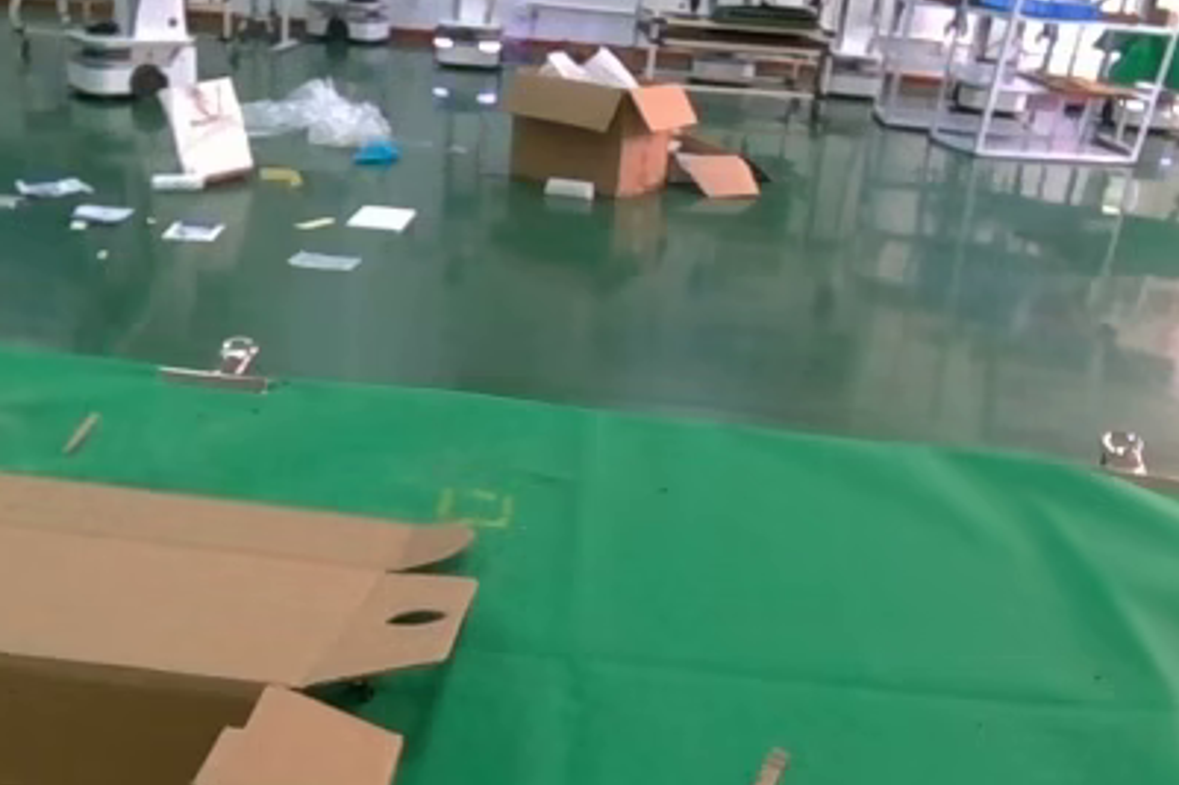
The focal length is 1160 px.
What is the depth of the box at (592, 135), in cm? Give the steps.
Real span ≈ 54.6 cm
Endpoints: (513, 128), (668, 143)
Apparent span = √((668 - 513)² + (143 - 128)²) = 156 px
Depth = focal length × real span / apparent span = 1160 × 54.6 / 156 = 406.0 cm
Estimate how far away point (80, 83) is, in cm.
452.6
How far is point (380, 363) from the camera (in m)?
2.705
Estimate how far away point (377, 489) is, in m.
0.638
